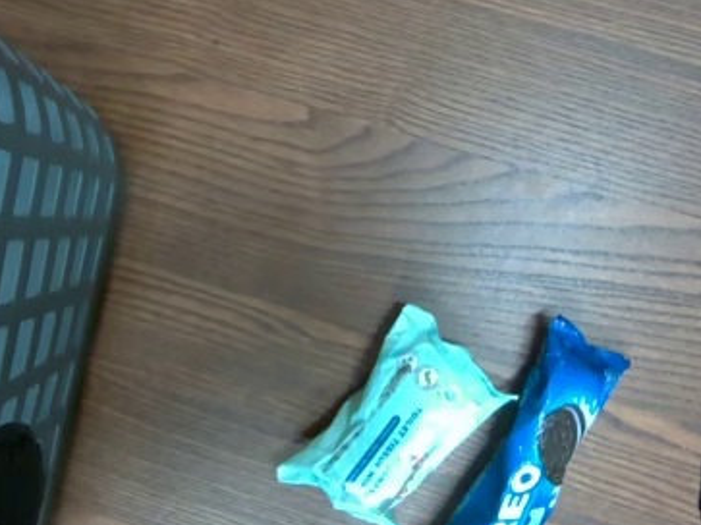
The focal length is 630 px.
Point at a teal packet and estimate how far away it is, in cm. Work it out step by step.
Pixel: (427, 398)
Edges: (337, 508), (462, 349)
Size in pixels = √((462 - 337)² + (508 - 349)²) = 202 px
Physical size ≈ 11.6 cm
Distance from the camera = focal length × physical size / size in pixels = 630 × 11.6 / 202 = 36.2 cm
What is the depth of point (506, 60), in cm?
38.6
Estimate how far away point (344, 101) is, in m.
0.390
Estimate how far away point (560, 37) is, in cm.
38.5
